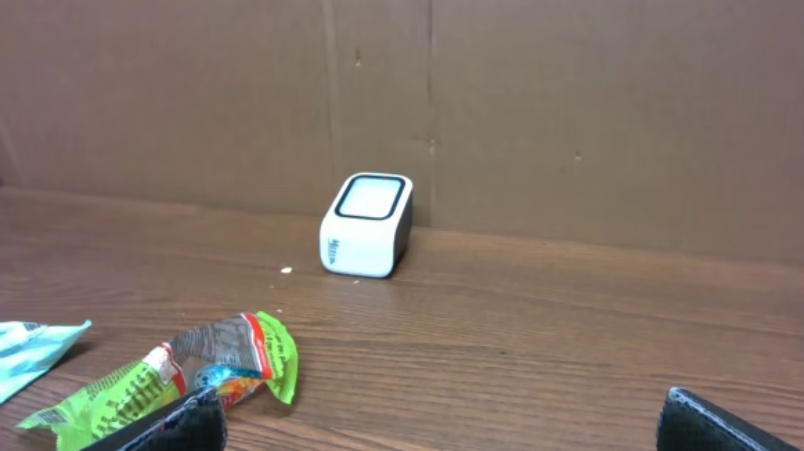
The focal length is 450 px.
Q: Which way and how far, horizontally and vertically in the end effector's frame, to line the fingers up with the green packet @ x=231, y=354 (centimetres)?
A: 15.5 cm left, 14.0 cm down
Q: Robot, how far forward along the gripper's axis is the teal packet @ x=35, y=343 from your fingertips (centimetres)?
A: About 22.8 cm
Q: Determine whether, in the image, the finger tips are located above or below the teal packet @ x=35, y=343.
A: Below
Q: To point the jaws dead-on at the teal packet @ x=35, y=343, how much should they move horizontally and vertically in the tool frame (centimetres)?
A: 33.6 cm left, 15.4 cm down
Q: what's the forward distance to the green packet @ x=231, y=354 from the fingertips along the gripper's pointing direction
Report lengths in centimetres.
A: About 19.6 cm
